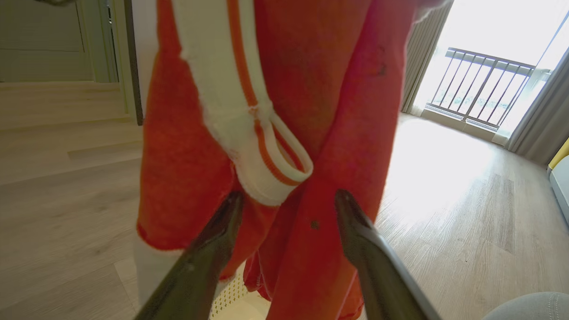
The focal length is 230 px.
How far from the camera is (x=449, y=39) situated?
275.6 cm

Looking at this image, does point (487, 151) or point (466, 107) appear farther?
point (466, 107)

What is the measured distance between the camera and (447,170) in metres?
1.622

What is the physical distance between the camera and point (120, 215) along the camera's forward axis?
73.7 centimetres

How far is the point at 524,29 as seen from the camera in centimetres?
227.8

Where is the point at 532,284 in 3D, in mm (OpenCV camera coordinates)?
(929, 469, 796)

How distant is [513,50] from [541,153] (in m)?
1.167

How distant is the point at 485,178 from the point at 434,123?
1566 mm

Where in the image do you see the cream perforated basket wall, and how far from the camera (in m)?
[231, 295], 0.549 m

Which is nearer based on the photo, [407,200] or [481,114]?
[407,200]

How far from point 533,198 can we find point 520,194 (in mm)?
94

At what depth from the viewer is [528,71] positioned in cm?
234.7

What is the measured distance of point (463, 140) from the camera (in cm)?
247.0

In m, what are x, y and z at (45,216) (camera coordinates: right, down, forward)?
(-0.738, 0.174, 0.683)

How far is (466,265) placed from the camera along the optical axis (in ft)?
2.718

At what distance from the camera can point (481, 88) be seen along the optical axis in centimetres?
267.8

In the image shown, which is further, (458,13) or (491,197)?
(458,13)

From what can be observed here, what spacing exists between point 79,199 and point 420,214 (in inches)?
54.46

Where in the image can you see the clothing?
[315, 85]
